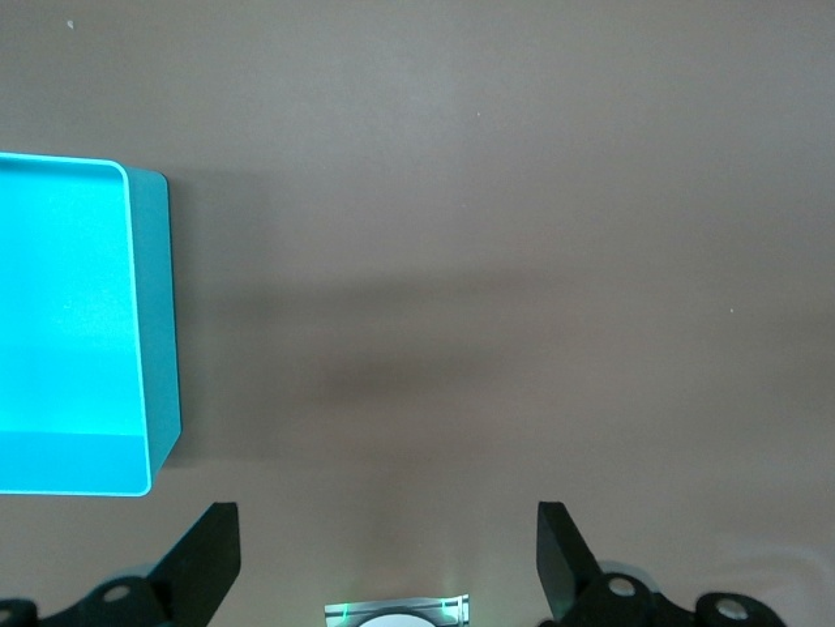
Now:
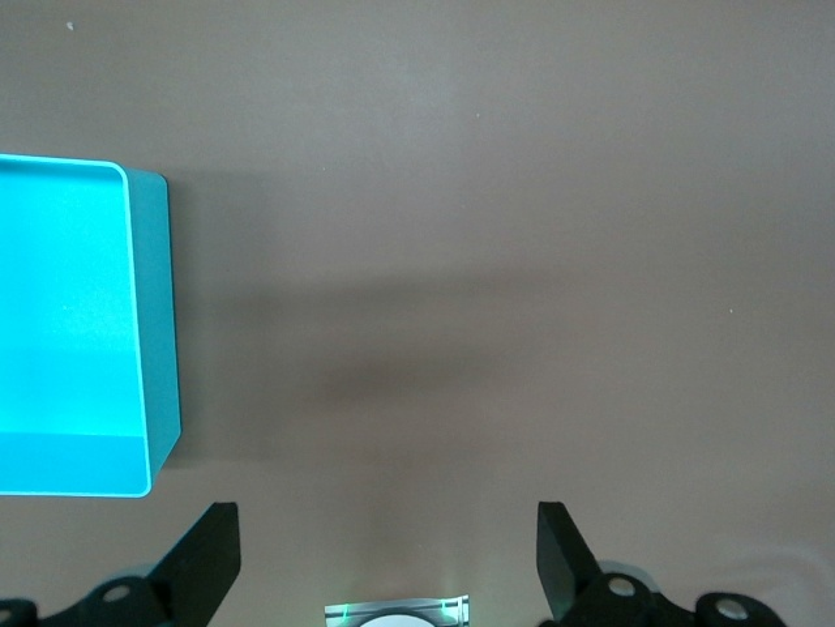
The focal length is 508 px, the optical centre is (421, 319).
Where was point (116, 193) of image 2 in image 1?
[117, 192]
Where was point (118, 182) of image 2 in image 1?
[118, 180]
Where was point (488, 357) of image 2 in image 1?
[489, 356]
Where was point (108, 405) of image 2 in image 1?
[109, 404]
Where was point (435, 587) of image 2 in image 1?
[435, 586]
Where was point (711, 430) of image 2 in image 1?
[712, 430]
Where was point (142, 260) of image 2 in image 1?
[143, 259]
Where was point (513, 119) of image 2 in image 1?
[514, 118]
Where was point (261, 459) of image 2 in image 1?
[261, 458]
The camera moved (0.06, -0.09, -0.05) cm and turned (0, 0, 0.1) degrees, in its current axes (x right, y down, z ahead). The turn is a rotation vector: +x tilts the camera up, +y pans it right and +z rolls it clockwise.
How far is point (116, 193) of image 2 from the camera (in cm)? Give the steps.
Match in image 1: (117, 192)
Lens distortion: small
Without the rotation = (117, 192) rotated by (0, 0, -0.1) degrees = (117, 193)
Shift in x = 117 - 116 = 1 px, too small to triangulate
Depth by eye ≈ 50.3 cm
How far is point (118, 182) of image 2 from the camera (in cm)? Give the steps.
Match in image 1: (118, 180)
Lens distortion: small
Without the rotation = (118, 180) rotated by (0, 0, -0.1) degrees = (118, 181)
Shift in y = 181 - 182 = -1 px, too small to triangulate
Depth by eye ≈ 49.9 cm
